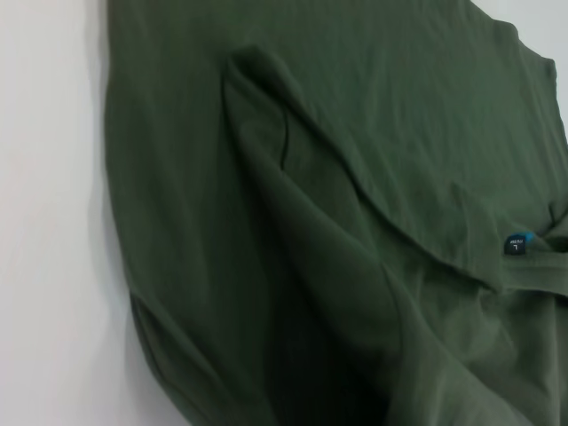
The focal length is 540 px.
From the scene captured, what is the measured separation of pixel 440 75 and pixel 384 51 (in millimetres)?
68

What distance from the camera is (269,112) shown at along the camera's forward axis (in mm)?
248

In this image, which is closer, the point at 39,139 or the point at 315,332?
the point at 39,139

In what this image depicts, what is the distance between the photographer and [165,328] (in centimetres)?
18.7

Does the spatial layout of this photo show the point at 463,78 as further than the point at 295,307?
Yes

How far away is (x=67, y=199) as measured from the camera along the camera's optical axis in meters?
0.181

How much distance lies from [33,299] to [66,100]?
7.1 cm

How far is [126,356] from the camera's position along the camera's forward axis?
0.594ft

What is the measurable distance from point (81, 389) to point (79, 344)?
0.013 m

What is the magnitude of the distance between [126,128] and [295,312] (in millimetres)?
102

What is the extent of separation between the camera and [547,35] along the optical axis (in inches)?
24.59

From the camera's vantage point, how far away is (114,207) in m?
0.190

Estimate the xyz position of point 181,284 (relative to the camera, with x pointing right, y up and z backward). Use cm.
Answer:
(-3.5, -2.4, -19.5)

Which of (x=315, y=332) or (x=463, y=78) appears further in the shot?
(x=463, y=78)

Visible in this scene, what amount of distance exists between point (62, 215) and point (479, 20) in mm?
428

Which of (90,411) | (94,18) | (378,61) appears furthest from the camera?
(378,61)

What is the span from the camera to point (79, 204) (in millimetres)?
184

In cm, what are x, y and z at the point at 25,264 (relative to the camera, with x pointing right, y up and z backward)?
(-7.7, -1.4, -16.6)

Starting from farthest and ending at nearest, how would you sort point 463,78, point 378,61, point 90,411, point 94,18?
point 463,78
point 378,61
point 94,18
point 90,411

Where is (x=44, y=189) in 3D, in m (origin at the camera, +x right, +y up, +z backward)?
(-0.076, 0.009, -0.177)

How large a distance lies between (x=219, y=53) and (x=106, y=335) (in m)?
0.135

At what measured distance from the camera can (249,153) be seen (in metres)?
0.234

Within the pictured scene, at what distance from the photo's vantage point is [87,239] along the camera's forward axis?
0.182 meters
